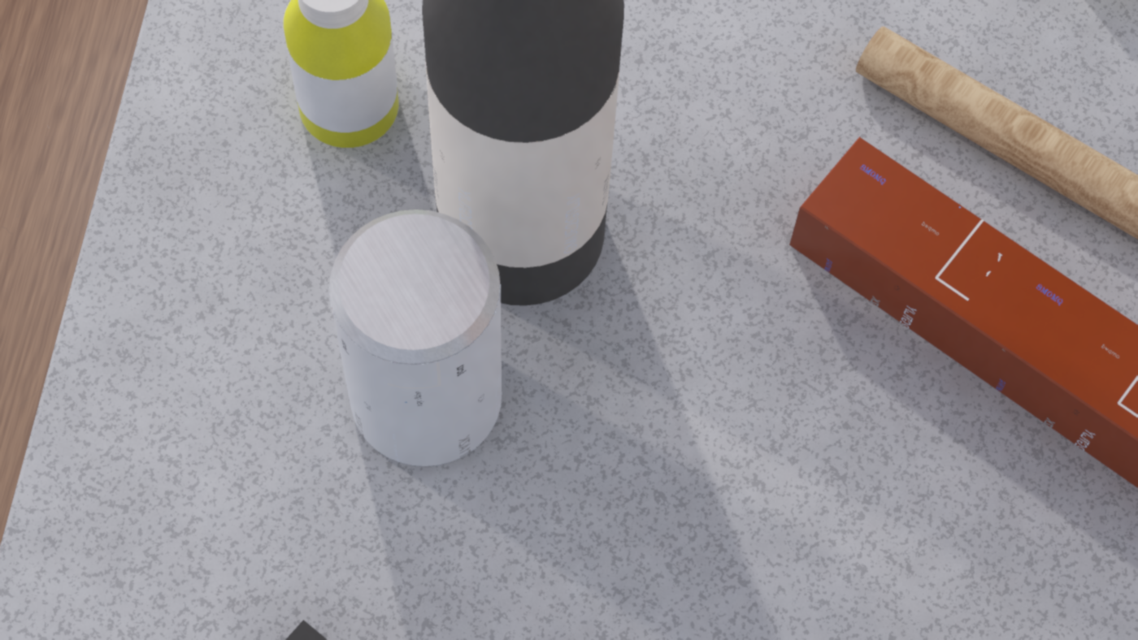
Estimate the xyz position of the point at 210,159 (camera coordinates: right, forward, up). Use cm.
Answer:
(-16.6, 95.2, 7.4)

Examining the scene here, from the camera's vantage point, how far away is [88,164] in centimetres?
195.2

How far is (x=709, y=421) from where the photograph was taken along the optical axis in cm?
90.5

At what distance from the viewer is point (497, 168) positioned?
2.657 ft

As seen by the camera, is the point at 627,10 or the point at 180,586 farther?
the point at 627,10

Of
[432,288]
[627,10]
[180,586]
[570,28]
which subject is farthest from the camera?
[627,10]

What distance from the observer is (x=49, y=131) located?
6.449 ft

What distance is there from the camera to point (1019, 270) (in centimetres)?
89.5

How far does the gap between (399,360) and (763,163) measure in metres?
0.249

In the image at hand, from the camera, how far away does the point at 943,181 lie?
957 millimetres

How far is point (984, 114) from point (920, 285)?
103 millimetres

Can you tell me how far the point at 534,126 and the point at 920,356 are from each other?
9.42 inches

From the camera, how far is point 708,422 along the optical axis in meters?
0.905

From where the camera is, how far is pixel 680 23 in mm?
989

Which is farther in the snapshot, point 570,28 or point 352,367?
point 352,367

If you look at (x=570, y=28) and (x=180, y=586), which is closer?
(x=570, y=28)

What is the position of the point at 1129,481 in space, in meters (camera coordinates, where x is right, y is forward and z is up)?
(0.244, 0.896, -0.070)

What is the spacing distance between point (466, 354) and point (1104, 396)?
0.278 metres

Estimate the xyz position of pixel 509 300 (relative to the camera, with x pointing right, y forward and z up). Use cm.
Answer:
(-2.7, 92.1, 0.9)

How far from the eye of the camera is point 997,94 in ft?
3.116

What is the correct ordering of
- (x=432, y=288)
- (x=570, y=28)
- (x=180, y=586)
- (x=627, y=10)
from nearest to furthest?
(x=570, y=28)
(x=432, y=288)
(x=180, y=586)
(x=627, y=10)

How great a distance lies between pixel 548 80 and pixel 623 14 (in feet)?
0.138

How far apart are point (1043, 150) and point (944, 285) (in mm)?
94
